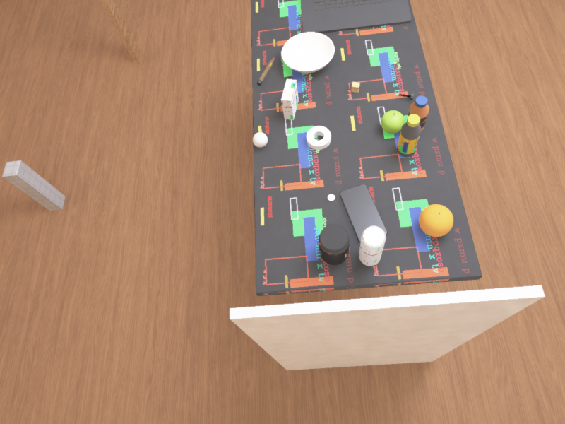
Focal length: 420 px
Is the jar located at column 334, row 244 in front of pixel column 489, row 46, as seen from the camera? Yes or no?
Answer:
yes
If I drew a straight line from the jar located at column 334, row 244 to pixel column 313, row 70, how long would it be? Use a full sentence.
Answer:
The jar located at column 334, row 244 and pixel column 313, row 70 sit about 2.0ft from each other.
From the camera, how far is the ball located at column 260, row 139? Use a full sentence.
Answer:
The ball located at column 260, row 139 is at a depth of 3.9ft.
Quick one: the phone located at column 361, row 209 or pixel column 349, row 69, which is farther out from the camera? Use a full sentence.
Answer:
Between pixel column 349, row 69 and the phone located at column 361, row 209, the more distant from the lens is pixel column 349, row 69.
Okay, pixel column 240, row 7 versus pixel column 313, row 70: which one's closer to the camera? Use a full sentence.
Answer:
Depth-wise, of pixel column 240, row 7 and pixel column 313, row 70, the nearer is pixel column 313, row 70.
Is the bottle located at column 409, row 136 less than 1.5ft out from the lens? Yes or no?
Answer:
no
